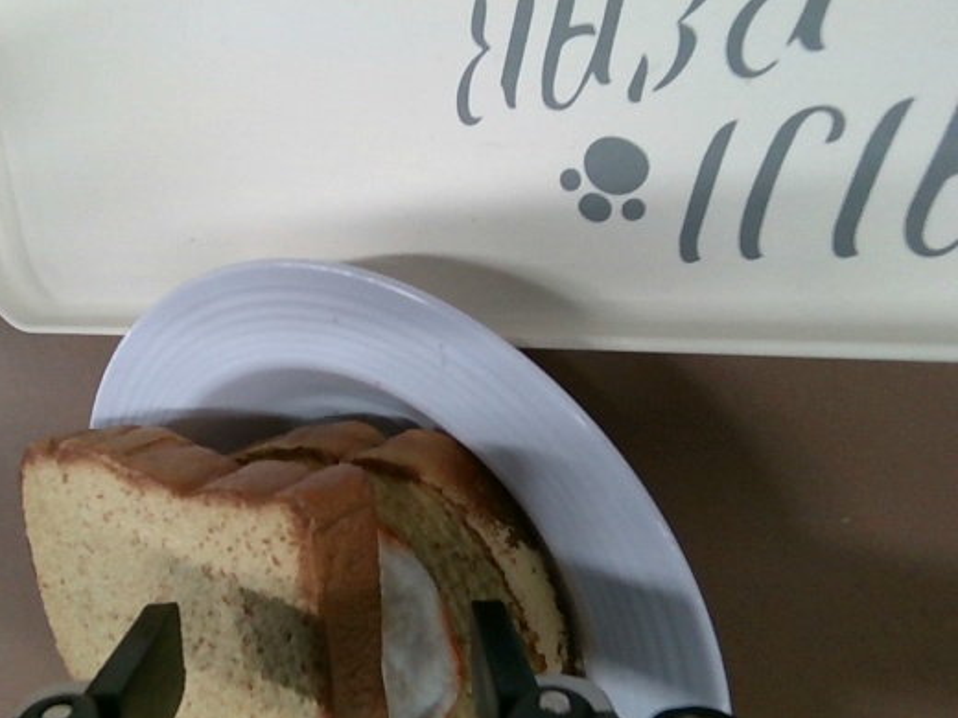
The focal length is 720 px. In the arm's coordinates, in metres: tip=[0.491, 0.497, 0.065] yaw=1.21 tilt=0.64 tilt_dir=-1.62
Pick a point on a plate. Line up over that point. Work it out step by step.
Plate: pixel (255, 348)
Where the gripper would land: (325, 628)
Gap right in the picture ≈ -0.044 m
Gap up in the picture ≈ 0.054 m
Picture right, in the arm's axes = (cos(yaw), sin(yaw)) = (cos(1.21), sin(1.21)) = (0.353, 0.936)
Picture up, in the arm's axes = (-sin(yaw), cos(yaw)) = (-0.936, 0.353)
Move = gap right * picture right + gap up * picture up = -0.044 * (0.353, 0.936) + 0.054 * (-0.936, 0.353) = (-0.066, -0.022) m
New position = tip + move = (0.491, 0.497) + (-0.066, -0.022) = (0.425, 0.475) m
Distance to move = sqrt((-0.066)^2 + (-0.022)^2) = 0.070 m
Lined up already (within 0.02 m)? 0.070 >= 0.02, so no
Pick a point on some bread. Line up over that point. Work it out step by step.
Bread: pixel (140, 518)
Where the gripper would land: (325, 628)
Gap right in the picture ≈ -0.035 m
Gap up in the picture ≈ 0.026 m
Picture right, in the arm's axes = (cos(yaw), sin(yaw)) = (cos(1.21), sin(1.21)) = (0.353, 0.936)
Picture up, in the arm's axes = (-sin(yaw), cos(yaw)) = (-0.936, 0.353)
Move = gap right * picture right + gap up * picture up = -0.035 * (0.353, 0.936) + 0.026 * (-0.936, 0.353) = (-0.037, -0.024) m
New position = tip + move = (0.491, 0.497) + (-0.037, -0.024) = (0.454, 0.473) m
Distance to move = sqrt((-0.037)^2 + (-0.024)^2) = 0.044 m
Lined up already (within 0.02 m)? 0.044 >= 0.02, so no
